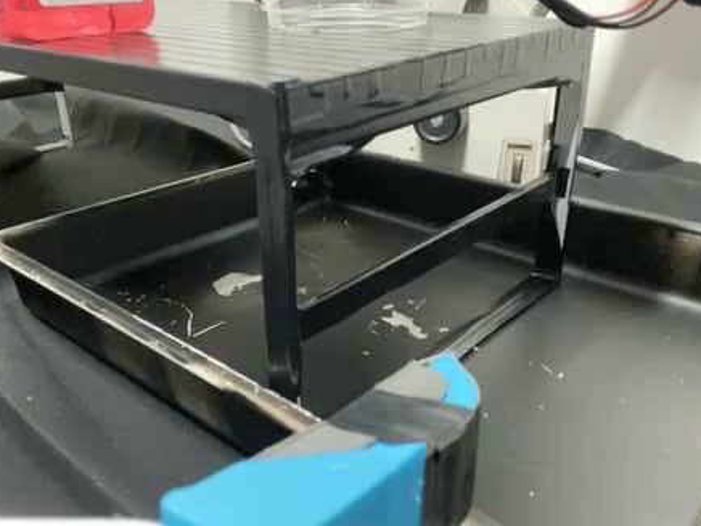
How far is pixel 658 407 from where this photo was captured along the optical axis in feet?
1.032

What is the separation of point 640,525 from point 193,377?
172 mm

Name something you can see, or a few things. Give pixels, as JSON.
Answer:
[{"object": "dish", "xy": [351, 8]}]

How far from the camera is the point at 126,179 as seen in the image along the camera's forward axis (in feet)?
2.011

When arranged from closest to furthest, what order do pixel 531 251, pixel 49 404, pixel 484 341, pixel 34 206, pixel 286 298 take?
pixel 286 298 < pixel 49 404 < pixel 484 341 < pixel 531 251 < pixel 34 206

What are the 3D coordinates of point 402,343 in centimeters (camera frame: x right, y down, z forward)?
(2.7, 4.1, 36.6)

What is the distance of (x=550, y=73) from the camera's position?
343mm

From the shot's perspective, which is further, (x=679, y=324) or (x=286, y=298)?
(x=679, y=324)

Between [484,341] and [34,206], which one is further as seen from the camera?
[34,206]

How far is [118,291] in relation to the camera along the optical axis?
42.1 centimetres

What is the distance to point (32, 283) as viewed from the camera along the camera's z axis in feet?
1.186

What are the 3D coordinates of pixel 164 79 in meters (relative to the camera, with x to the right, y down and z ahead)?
(-0.061, -0.060, 0.240)

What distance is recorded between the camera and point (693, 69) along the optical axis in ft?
2.176

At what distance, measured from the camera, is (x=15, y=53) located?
30.0 cm

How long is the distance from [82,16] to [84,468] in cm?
19.5

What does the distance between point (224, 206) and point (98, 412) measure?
8.29 inches

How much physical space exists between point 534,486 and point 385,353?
108 millimetres

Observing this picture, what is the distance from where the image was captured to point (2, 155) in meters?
0.623
